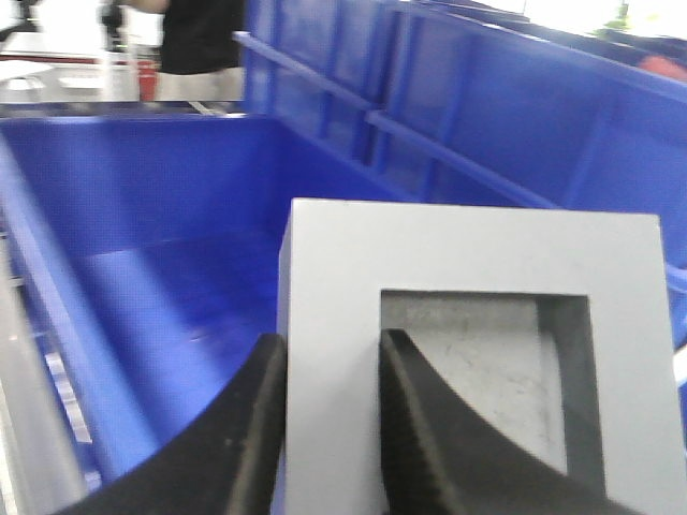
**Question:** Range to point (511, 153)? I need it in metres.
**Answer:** 0.634 m

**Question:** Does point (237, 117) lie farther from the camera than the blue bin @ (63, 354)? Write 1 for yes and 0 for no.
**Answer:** 1

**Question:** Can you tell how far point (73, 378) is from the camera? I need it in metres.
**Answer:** 0.268 m

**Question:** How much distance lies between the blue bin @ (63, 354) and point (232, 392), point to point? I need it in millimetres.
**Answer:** 228 mm

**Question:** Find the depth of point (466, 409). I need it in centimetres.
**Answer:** 8.4 cm

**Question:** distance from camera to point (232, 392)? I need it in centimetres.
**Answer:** 8.9 cm

